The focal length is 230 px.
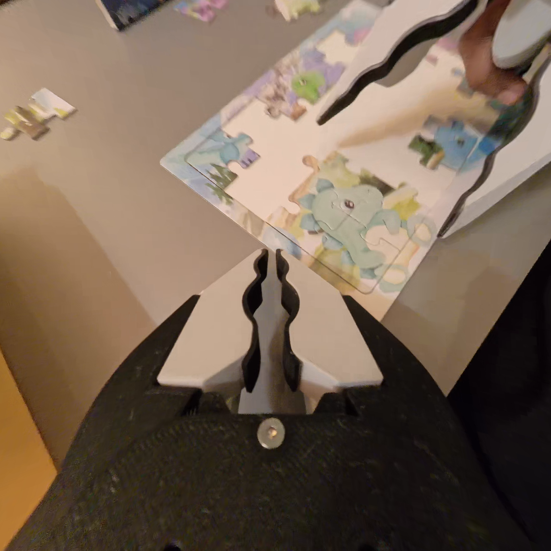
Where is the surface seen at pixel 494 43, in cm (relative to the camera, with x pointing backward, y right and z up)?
(-13.7, 12.9, 13.8)

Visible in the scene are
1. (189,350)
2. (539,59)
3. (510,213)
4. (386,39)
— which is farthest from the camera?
(539,59)

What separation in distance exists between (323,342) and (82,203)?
21.8 centimetres

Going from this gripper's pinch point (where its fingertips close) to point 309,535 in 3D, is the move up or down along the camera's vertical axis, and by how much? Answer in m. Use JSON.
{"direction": "down", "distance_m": 0.057}

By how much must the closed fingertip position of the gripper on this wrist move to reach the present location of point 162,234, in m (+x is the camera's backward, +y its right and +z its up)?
(-0.025, -0.087, 0.017)

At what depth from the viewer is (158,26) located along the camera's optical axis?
25.4 centimetres

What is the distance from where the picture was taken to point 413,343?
15.4 cm

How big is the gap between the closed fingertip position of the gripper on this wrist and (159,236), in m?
0.093

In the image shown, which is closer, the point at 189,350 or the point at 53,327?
the point at 189,350

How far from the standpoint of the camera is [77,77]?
0.754 ft

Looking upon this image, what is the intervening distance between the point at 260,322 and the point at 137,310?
85 mm

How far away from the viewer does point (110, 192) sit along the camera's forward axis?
0.620 feet

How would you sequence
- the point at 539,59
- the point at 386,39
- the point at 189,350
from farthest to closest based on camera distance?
the point at 539,59 > the point at 386,39 > the point at 189,350

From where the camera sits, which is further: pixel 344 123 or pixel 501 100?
pixel 344 123

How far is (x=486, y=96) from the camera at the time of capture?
0.221m

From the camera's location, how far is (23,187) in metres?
0.190

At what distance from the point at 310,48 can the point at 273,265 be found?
10.16 inches

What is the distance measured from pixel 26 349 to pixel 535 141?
1.033 feet

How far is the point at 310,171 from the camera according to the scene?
19.5 cm

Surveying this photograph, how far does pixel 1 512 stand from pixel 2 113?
1.016ft

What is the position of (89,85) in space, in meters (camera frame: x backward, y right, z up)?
(-0.227, -0.182, 0.186)

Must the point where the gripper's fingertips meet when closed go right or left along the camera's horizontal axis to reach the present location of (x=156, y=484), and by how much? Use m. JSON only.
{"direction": "left", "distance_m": 0.022}

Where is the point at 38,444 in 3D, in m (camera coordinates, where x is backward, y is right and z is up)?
(-0.132, -0.136, -0.097)

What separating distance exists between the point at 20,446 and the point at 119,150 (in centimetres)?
21.6

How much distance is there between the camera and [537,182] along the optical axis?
0.630 feet

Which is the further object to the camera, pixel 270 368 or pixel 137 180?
pixel 137 180

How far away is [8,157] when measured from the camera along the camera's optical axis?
0.655ft
